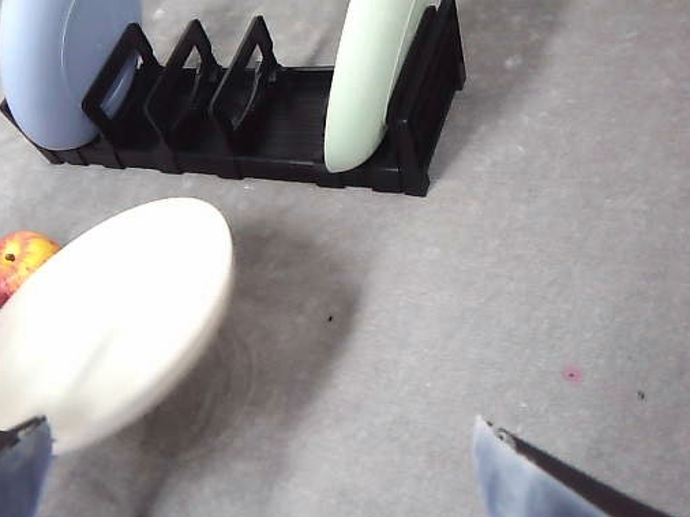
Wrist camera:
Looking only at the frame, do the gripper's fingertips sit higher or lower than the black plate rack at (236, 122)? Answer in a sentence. The gripper's fingertips are lower in the frame.
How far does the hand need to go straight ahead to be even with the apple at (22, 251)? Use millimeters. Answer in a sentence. The approach depth from the fingertips to the apple at (22, 251) is about 363 mm.
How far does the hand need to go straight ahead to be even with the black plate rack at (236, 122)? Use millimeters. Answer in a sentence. The approach depth from the fingertips to the black plate rack at (236, 122) is about 440 mm.
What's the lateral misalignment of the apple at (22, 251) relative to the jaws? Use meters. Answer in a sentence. The side offset from the fingertips to the apple at (22, 251) works out to 0.203 m to the left.
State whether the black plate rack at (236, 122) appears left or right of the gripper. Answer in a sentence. For alignment with the black plate rack at (236, 122), the direction of travel is left.
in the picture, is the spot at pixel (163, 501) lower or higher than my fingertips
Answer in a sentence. In the picture, the spot at pixel (163, 501) appears lower than the fingertips.
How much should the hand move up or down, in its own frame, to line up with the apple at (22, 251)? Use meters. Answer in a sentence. The TCP, moving up or down in gripper coordinates to center on the apple at (22, 251), needs to go 0.059 m down.
